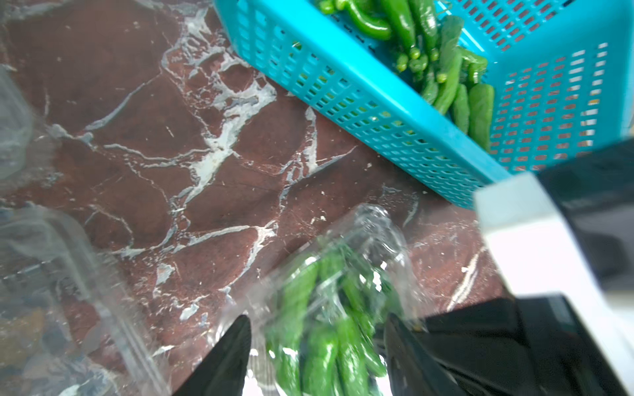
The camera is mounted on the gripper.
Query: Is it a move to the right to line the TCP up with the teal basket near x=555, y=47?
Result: Yes.
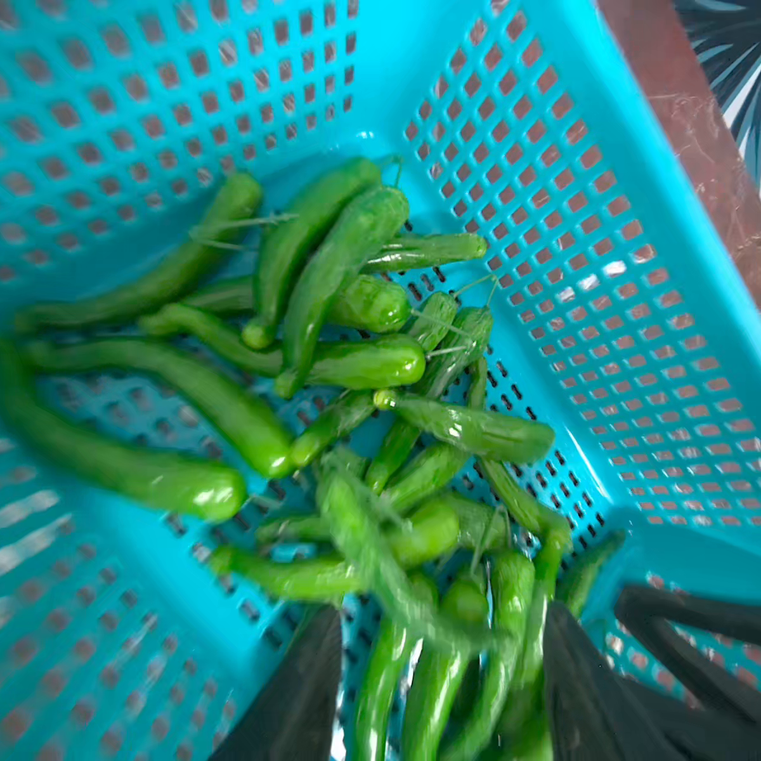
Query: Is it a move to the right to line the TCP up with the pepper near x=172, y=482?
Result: No.
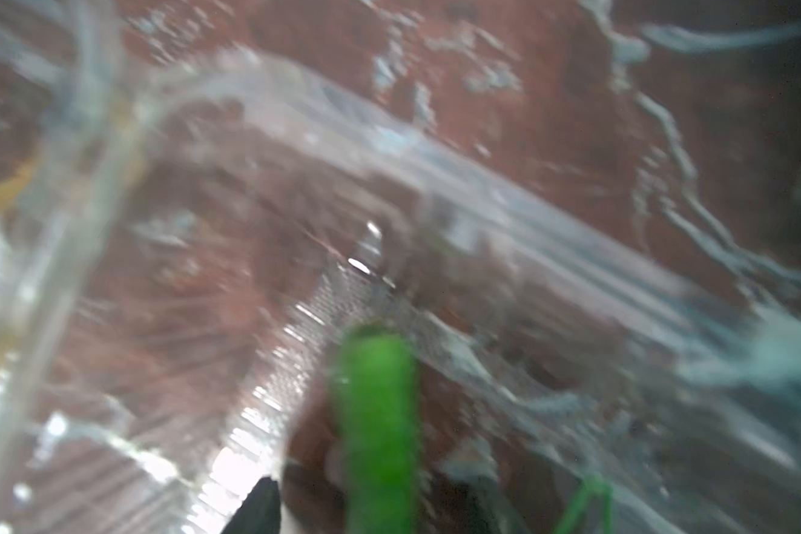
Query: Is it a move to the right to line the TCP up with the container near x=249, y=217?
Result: No.
